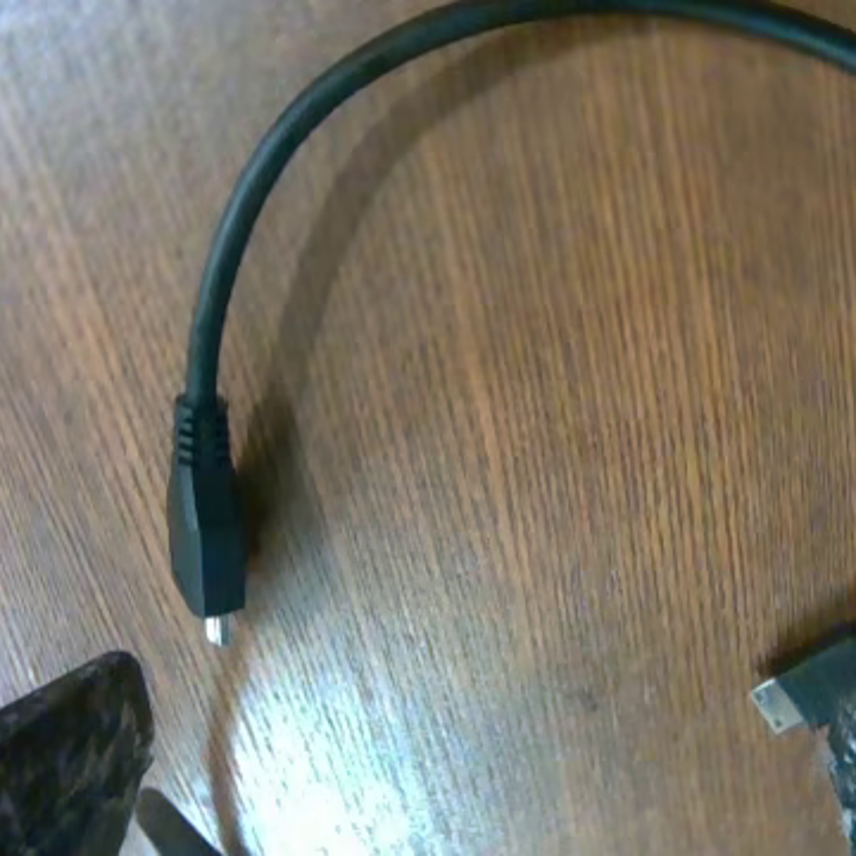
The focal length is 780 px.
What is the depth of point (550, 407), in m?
0.156
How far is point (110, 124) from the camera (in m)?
0.145
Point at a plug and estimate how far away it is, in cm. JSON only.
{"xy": [205, 521], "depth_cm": 15.1}
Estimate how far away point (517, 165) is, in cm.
14.3
